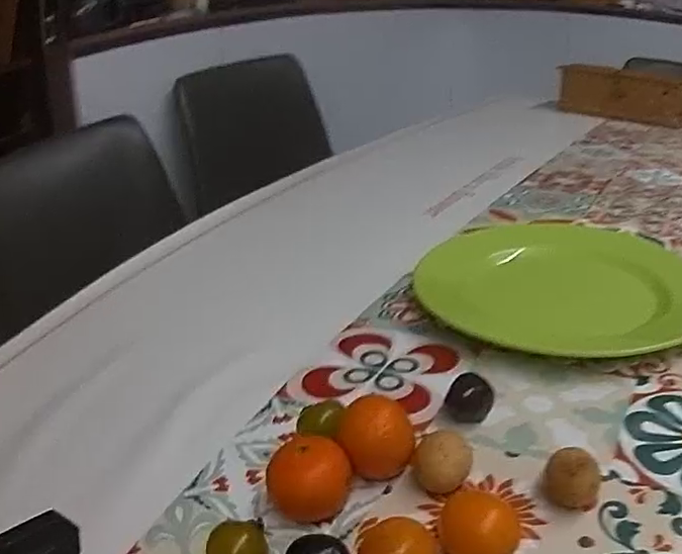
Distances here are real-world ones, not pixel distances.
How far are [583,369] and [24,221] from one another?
2.834 feet

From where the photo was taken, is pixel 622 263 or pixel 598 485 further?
pixel 622 263

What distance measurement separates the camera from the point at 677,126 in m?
1.07

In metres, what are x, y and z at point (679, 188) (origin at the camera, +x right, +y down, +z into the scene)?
(0.408, -0.127, 0.693)

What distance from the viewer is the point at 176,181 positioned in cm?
126.9

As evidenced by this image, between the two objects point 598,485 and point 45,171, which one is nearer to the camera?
point 598,485

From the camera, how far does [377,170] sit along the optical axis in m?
0.81

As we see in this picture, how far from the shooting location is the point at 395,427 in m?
0.28

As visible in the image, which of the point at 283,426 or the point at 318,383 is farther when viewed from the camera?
the point at 318,383

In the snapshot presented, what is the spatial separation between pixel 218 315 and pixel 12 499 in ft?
0.70

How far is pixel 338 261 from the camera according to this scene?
548 millimetres

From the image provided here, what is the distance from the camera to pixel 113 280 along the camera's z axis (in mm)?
582

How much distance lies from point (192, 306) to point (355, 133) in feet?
4.45

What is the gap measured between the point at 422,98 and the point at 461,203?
4.944 ft

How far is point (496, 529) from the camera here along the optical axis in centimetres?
22.3

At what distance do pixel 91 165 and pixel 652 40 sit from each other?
5.824ft

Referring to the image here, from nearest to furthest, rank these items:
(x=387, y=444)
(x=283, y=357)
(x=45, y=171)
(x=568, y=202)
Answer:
(x=387, y=444), (x=283, y=357), (x=568, y=202), (x=45, y=171)

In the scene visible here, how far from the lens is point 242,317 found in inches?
18.49

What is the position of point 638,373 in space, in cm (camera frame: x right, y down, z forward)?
(17.8, 5.5, 34.2)

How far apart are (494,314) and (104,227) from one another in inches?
30.23

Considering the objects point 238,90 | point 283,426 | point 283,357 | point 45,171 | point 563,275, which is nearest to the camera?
point 283,426

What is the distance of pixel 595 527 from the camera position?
24.1 cm

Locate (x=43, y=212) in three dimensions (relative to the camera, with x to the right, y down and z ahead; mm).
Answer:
(-481, -124, 920)
